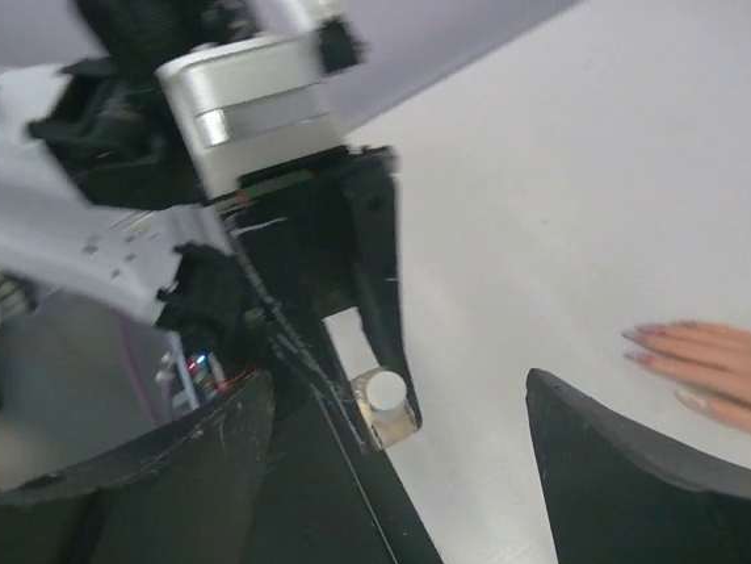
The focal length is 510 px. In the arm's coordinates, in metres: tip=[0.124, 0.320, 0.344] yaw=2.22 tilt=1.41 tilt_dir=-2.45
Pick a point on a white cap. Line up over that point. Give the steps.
White cap: pixel (386, 387)
Going straight down, the gripper lands at: (489, 535)
Offset right in the image ≈ -0.017 m
Offset up in the image ≈ 0.020 m
Image right, in the arm's axes = (cos(yaw), sin(yaw)) = (cos(2.22), sin(2.22)) = (-0.605, 0.797)
Image up, in the arm's axes = (-sin(yaw), cos(yaw)) = (-0.797, -0.605)
Move = offset right · image right + offset up · image up = -0.017 · (-0.605, 0.797) + 0.020 · (-0.797, -0.605) = (-0.006, -0.026) m
New position = tip + move = (0.124, 0.320) + (-0.006, -0.026) = (0.118, 0.294) m
Distance to move = √((-0.006)² + (-0.026)²) = 0.027 m
Already lined up (within 0.02 m)? 0.027 ≥ 0.02, so no
